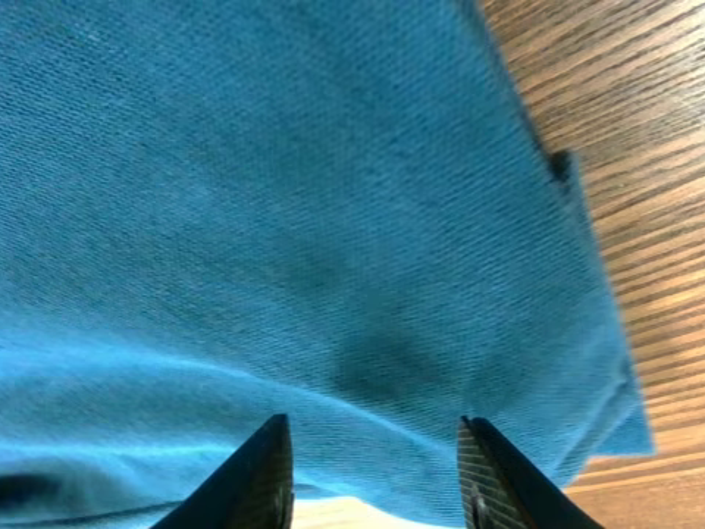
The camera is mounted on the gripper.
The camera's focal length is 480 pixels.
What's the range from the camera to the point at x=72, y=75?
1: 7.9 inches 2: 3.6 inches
2
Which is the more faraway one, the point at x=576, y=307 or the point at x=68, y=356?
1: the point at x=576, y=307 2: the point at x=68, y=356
2
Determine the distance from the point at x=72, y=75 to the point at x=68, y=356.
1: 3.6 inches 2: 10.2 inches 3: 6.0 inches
1
